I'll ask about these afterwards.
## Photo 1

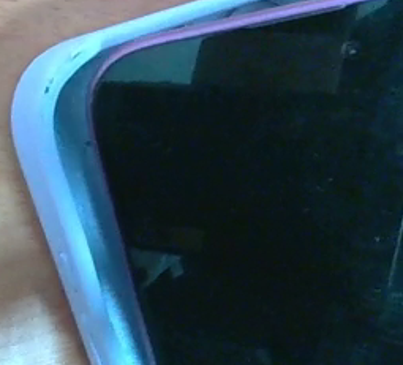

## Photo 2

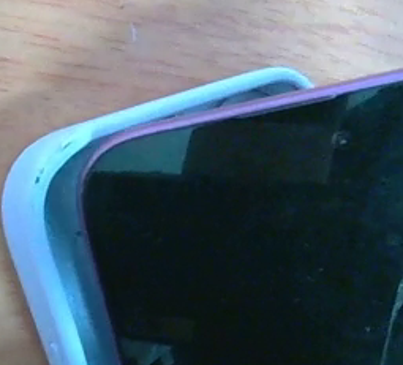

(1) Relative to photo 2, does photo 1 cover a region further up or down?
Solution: down
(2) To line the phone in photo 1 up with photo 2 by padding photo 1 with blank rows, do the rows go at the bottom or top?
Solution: top
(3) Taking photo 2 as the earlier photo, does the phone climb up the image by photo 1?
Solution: yes
